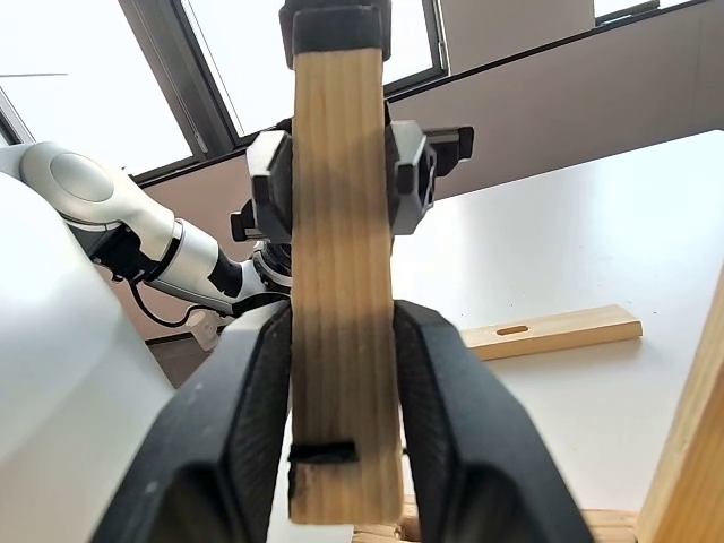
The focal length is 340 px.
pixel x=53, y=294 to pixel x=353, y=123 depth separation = 12.0 centimeters
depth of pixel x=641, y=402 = 27.4 centimeters
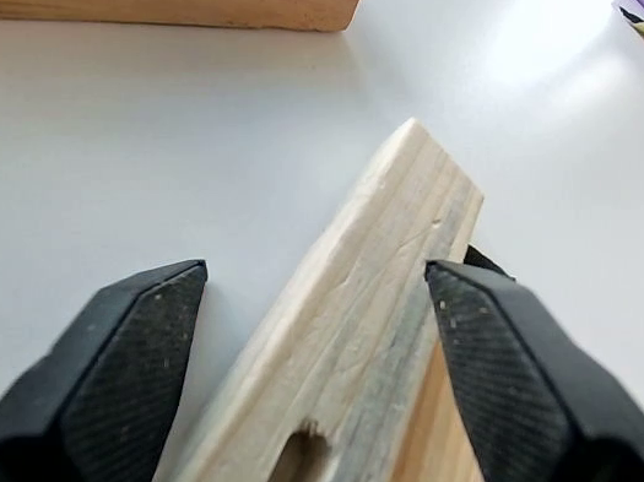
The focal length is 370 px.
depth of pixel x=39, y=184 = 9.8 centimeters
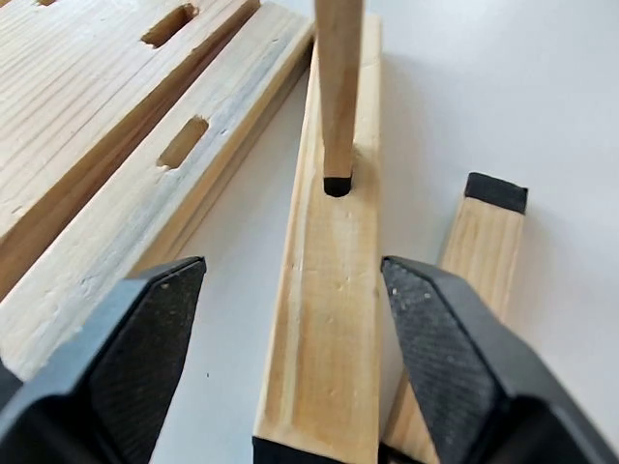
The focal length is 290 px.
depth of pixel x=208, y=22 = 15.1 centimeters
